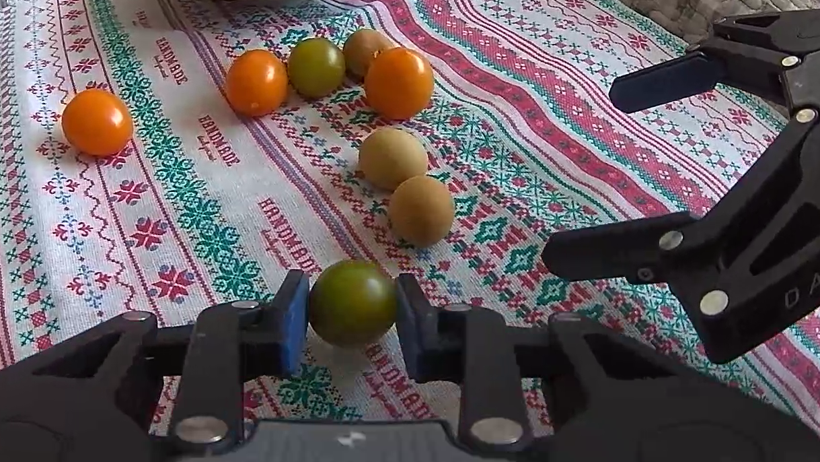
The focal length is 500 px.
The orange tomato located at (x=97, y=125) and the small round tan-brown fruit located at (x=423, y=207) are 15.4 cm apart.
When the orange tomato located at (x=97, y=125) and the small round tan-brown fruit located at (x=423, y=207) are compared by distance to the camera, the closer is the small round tan-brown fruit.
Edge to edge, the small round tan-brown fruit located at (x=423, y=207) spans 2.5 cm.
